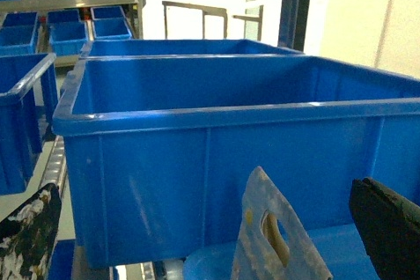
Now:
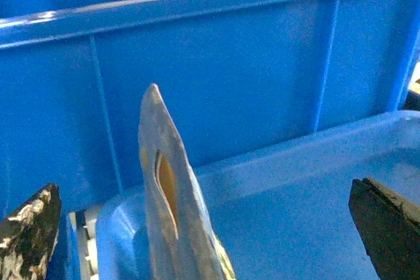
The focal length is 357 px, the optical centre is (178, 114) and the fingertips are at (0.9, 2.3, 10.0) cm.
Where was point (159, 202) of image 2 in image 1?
[264, 246]
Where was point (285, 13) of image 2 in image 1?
[341, 126]
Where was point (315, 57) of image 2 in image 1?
[363, 161]
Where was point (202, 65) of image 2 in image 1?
[278, 158]
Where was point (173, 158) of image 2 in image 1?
[282, 215]
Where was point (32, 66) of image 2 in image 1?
[164, 145]
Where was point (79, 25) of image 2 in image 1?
[202, 121]
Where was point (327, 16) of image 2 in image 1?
[374, 131]
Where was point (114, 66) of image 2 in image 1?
[216, 152]
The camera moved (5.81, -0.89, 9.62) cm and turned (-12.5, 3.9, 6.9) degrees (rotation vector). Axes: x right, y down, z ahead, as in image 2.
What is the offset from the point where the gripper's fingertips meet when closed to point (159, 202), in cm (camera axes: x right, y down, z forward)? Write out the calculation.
In image 1: (264, 246)
Lens distortion: small
With the camera's turn undone = (264, 246) rotated by (12.5, -3.9, -6.9) degrees = (245, 153)
Parallax in x = 245 - 159 = 86 px
Pixels from centre = 245 - 178 = 67 px
Depth = (focal length × move right - pixels from centre × move ahead) / parallax = (357 × 5.81 - 67 × 9.62) / 86 = (2074.17 - 644.54) / 86 = 1429.63 / 86 = 16.6 cm
Right of the camera = (x - centre x) × depth / focal length = (159 - 178) × 16.6 / 357 = -0.9 cm
Down from the camera = (y - centre y) × depth / focal length = (202 - 114) × 16.6 / 357 = 4.1 cm
Offset = (right, down, depth) - fingertips = (-0.9, 4.1, 16.6) - (0.9, 2.3, 10.0) = (-1.8, 1.8, 6.6) cm
Is that point where the fingertips would close? no
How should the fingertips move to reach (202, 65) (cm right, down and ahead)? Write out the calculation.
In image 1: (278, 158)
Lens distortion: small
With the camera's turn undone = (278, 158) rotated by (12.5, -3.9, -6.9) degrees = (252, 69)
Parallax in x = 252 - 202 = 50 px
Pixels from centre = 252 - 178 = 74 px
Depth = (focal length × move right - pixels from centre × move ahead) / parallax = (357 × 5.81 - 74 × 9.62) / 50 = (2074.17 - 711.88) / 50 = 1362.29 / 50 = 27.2 cm
Right of the camera = (x - centre x) × depth / focal length = (202 - 178) × 27.2 / 357 = 1.8 cm
Down from the camera = (y - centre y) × depth / focal length = (65 - 114) × 27.2 / 357 = -3.7 cm
Offset = (right, down, depth) - fingertips = (1.8, -3.7, 27.2) - (0.9, 2.3, 10.0) = (0.9, -6.0, 17.2) cm
Is that point where the fingertips would close? no
